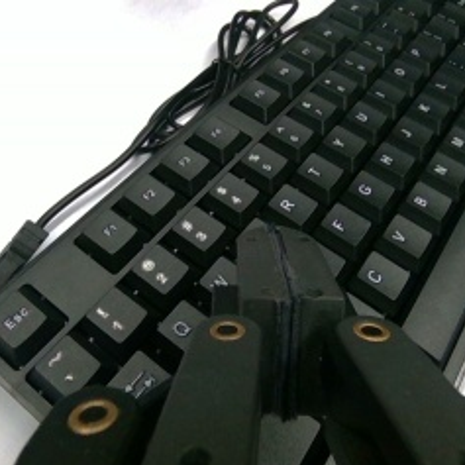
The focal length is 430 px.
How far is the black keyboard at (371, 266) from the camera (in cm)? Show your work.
True size ≈ 13.4 cm
Endpoints: (223, 96), (461, 368)
Apparent size = √((461 − 223)² + (368 − 96)²) = 361 px
Depth = focal length × true size / apparent size = 430 × 13.4 / 361 = 16.0 cm
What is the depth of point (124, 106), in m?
0.20
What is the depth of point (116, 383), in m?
0.12
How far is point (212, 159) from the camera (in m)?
0.16
